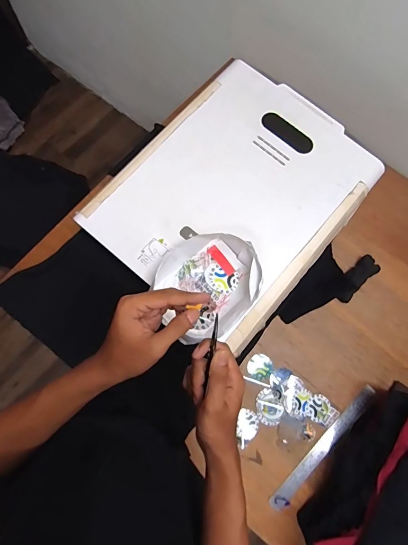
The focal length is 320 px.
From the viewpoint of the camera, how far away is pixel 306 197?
642 mm

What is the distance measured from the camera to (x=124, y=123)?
1799mm

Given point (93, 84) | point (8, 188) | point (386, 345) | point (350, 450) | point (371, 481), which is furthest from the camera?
point (93, 84)

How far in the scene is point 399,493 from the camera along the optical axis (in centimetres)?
55.2

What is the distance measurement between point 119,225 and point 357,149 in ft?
1.660

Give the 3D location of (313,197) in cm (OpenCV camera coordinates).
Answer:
(21.7, -14.9, 64.2)

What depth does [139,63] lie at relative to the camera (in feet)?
5.539

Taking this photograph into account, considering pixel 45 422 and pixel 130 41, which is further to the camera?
pixel 130 41

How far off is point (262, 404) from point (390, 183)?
0.656 metres

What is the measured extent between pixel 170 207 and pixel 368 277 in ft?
1.624

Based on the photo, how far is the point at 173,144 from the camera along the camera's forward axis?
0.663 m

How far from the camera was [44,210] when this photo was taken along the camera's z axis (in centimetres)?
108.9

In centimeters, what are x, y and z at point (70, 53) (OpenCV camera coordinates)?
(-72.0, -117.9, 174.5)

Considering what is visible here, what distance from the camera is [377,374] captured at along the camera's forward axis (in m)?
0.735

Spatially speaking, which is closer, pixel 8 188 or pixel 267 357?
pixel 267 357

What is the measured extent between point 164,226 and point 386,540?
25.64 inches

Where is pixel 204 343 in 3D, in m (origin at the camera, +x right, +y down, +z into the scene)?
(0.000, 0.085, 0.389)

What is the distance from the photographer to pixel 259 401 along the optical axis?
0.711 meters

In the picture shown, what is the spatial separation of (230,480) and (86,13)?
2071 millimetres

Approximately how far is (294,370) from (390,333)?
0.795ft

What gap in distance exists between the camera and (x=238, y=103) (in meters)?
0.686

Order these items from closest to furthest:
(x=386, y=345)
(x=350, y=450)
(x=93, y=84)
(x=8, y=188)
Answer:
(x=350, y=450) < (x=386, y=345) < (x=8, y=188) < (x=93, y=84)

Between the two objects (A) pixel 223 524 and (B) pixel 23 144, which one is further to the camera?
(B) pixel 23 144
